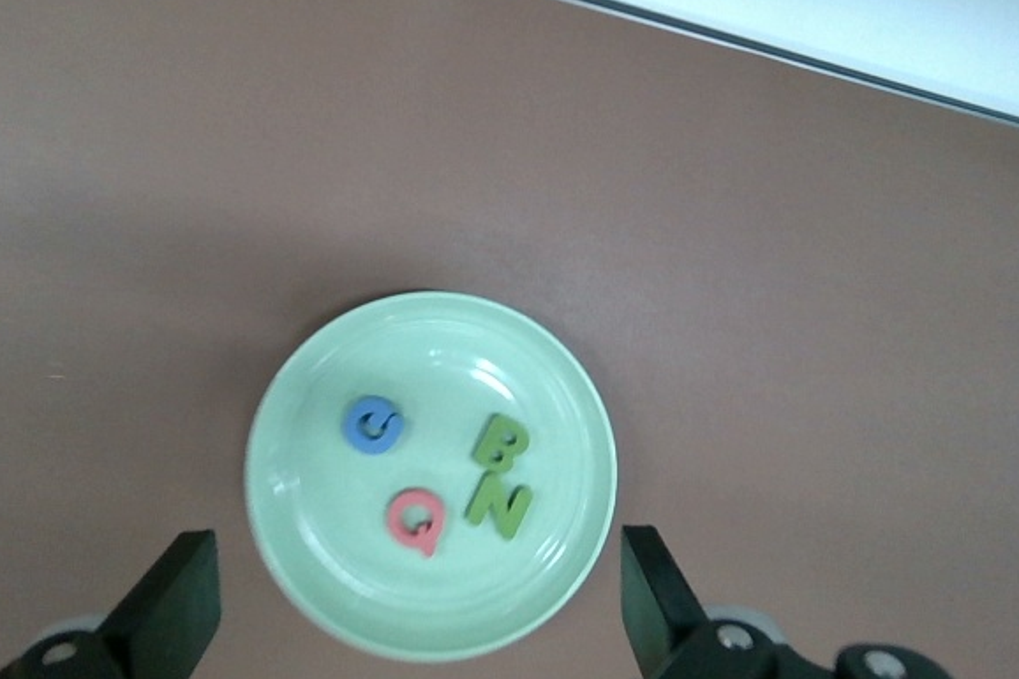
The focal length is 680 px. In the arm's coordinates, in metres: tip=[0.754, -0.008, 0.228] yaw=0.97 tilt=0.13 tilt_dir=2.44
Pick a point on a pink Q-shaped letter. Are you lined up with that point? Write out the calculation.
Pink Q-shaped letter: pixel (422, 538)
Where the gripper would land: (436, 401)
Error right in the image ≈ -0.009 m
Error up in the image ≈ -0.077 m
Image right, in the arm's axes = (cos(yaw), sin(yaw)) = (cos(0.97), sin(0.97)) = (0.565, 0.825)
Image up, in the arm's axes = (-sin(yaw), cos(yaw)) = (-0.825, 0.565)
Move = error right × image right + error up × image up = -0.009 × (0.565, 0.825) + (-0.077) × (-0.825, 0.565) = (0.058, -0.051) m
Target = tip + move = (0.754, -0.008) + (0.058, -0.051) = (0.812, -0.059) m
Length of the move = √(0.058² + (-0.051)²) = 0.077 m
Lined up (within 0.02 m)? 0.077 ≥ 0.02, so no
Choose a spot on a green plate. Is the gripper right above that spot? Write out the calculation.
Green plate: pixel (478, 380)
Where the gripper would land: (436, 401)
Error right in the image ≈ 0.025 m
Error up in the image ≈ 0.012 m
Image right, in the arm's axes = (cos(yaw), sin(yaw)) = (cos(0.97), sin(0.97)) = (0.565, 0.825)
Image up, in the arm's axes = (-sin(yaw), cos(yaw)) = (-0.825, 0.565)
Move = error right × image right + error up × image up = 0.025 × (0.565, 0.825) + 0.012 × (-0.825, 0.565) = (0.004, 0.027) m
Target = tip + move = (0.754, -0.008) + (0.004, 0.027) = (0.758, 0.019) m
Length of the move = √(0.004² + 0.027²) = 0.027 m
Lined up (within 0.02 m)? 0.027 ≥ 0.02, so no
